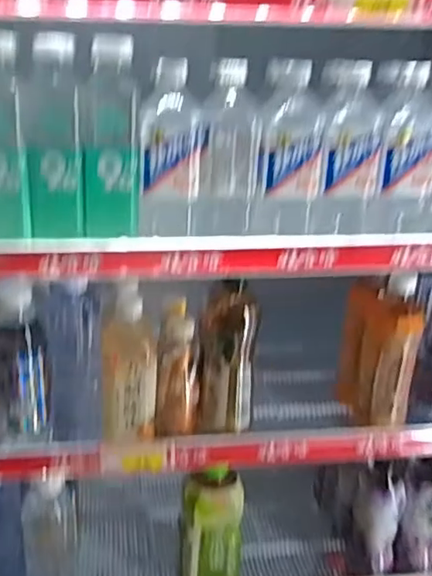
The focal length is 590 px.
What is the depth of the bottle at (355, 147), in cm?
62.5
